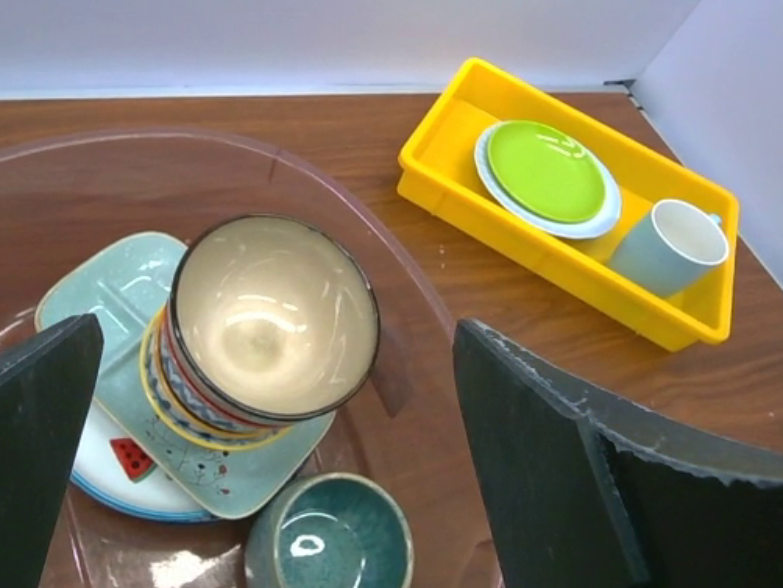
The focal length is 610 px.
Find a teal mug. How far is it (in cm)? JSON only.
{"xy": [677, 240], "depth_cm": 61.8}
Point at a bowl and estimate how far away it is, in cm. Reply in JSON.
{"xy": [331, 537], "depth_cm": 43.6}
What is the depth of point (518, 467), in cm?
10.4
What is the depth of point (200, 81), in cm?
74.2
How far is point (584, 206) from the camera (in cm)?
70.0
